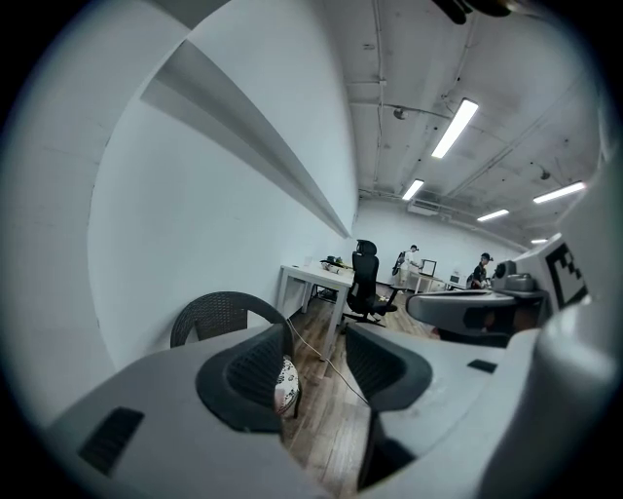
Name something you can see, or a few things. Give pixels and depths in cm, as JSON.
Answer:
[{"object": "cushion", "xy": [288, 385], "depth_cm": 47.3}]

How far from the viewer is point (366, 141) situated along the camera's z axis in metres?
2.45

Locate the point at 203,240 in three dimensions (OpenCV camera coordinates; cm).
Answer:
(-47.8, -4.5, 55.3)

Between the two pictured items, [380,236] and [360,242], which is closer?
[360,242]

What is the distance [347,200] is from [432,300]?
9.526ft

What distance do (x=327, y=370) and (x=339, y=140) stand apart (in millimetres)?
2397

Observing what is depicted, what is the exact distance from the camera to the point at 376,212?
5.01 meters

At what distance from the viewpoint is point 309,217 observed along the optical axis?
5.342 ft

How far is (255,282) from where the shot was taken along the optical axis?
96.4cm

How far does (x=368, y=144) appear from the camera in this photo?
2.52 metres

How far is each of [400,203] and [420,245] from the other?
166.8cm

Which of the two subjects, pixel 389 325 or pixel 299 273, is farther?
pixel 389 325

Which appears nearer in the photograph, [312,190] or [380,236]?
[312,190]

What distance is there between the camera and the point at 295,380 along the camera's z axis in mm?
510

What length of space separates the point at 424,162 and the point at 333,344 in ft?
13.46

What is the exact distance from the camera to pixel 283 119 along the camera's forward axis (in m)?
0.59

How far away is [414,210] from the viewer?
440.5cm

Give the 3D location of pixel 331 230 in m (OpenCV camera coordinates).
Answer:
(0.341, -0.388, 2.787)
